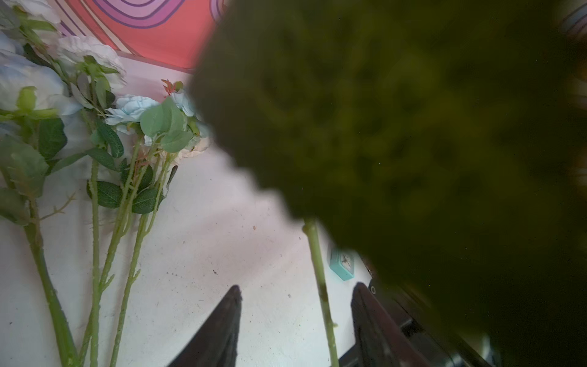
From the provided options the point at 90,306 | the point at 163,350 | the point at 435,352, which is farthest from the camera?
the point at 163,350

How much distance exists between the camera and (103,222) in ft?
0.811

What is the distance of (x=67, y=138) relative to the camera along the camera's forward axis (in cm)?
25.3

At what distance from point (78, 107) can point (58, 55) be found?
78 mm

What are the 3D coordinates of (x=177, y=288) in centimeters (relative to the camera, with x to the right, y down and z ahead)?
(-15.5, 13.3, 26.9)

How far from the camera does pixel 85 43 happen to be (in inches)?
10.76

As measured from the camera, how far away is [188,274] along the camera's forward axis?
0.937 ft

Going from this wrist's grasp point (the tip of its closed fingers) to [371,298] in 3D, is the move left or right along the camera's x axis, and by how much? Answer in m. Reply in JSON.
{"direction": "right", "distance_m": 0.031}

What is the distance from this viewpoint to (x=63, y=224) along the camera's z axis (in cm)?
22.3

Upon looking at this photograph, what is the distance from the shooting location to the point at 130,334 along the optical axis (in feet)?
0.720

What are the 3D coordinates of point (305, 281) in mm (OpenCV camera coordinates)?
(21, 198, 429)

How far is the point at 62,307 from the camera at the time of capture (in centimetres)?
19.7

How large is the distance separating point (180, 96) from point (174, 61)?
28.5 cm

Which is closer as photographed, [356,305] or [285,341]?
[356,305]

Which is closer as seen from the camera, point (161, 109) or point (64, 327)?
point (64, 327)

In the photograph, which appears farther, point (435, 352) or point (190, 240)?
point (190, 240)

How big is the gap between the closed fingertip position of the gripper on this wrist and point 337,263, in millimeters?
440

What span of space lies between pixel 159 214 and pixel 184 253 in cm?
6.4

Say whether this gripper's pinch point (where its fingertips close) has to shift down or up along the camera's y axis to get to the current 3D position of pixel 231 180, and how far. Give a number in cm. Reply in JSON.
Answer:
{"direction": "up", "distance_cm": 5.0}

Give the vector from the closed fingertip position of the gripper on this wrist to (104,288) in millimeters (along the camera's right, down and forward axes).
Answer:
(-195, 53, 115)

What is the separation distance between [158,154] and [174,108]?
0.222 feet

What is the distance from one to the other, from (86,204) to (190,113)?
16.3cm

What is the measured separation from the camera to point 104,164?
22.1 cm

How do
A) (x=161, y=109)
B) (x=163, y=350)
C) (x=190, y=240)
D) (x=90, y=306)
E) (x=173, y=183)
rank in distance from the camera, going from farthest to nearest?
(x=173, y=183)
(x=190, y=240)
(x=161, y=109)
(x=163, y=350)
(x=90, y=306)

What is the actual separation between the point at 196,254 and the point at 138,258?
0.070 metres

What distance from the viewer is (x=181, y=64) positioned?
0.506 meters

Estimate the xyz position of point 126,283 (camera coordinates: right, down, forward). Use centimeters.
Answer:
(-19.6, 11.2, 23.6)
